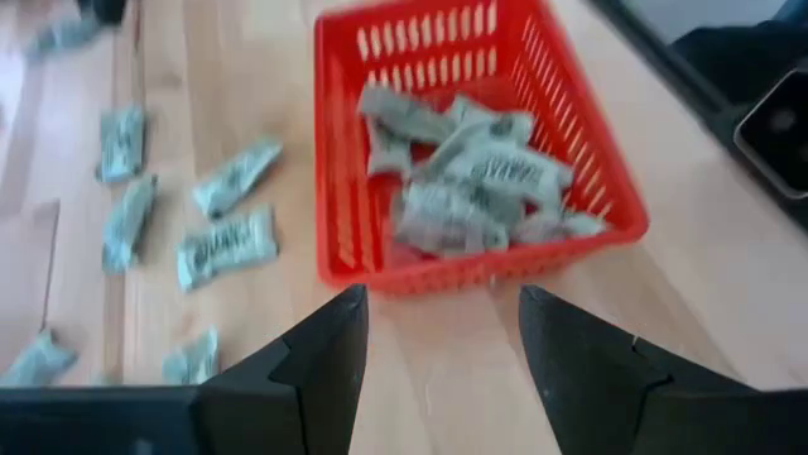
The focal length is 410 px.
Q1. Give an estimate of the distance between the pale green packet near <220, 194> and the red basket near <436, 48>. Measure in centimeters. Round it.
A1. 14 centimeters

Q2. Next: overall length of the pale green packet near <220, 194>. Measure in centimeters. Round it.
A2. 6 centimeters

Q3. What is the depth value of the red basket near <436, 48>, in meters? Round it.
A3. 0.22 meters

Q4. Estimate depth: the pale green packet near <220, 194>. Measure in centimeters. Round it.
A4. 23 centimeters

